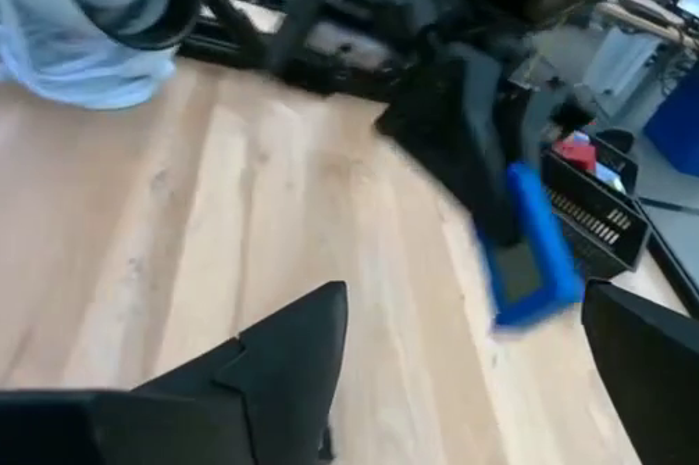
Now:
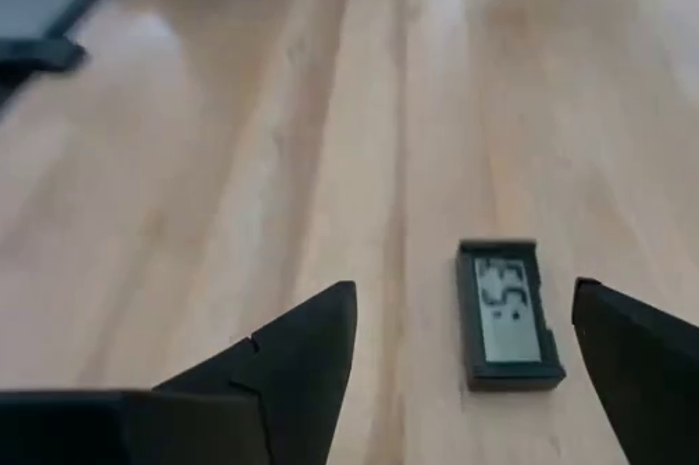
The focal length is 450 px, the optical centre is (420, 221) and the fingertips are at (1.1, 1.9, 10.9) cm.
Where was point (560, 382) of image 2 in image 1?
[332, 462]
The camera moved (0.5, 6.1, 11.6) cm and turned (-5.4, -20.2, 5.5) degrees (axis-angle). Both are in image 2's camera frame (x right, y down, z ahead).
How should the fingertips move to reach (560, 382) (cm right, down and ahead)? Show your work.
In image 1: (332, 462)
Lens distortion: small
Without the rotation = (332, 462) rotated by (5.4, 20.2, -5.5) degrees = (513, 410)
Disparity in x = 513 − 560 = -47 px
Pixels from centre = 513 − 420 = 93 px
Depth = (focal length × move right − pixels from centre × move ahead) / disparity = (450 × 0.5 − 93 × 11.6) / (-47) = (225 − 1078.8) / (-47) = -853.8 / (-47) = 18.2 cm
Right of the camera = (x − centre x) × depth / focal length = (560 − 420) × 18.2 / 450 = 5.7 cm
Down from the camera = (y − centre y) × depth / focal length = (382 − 221) × 18.2 / 450 = 6.5 cm
From the fingertips = (right, down, depth) − fingertips = (5.7, 6.5, 18.2) − (1.1, 1.9, 10.9) = (4.6, 4.6, 7.3) cm
Would the fingertips close on that exact spot? no
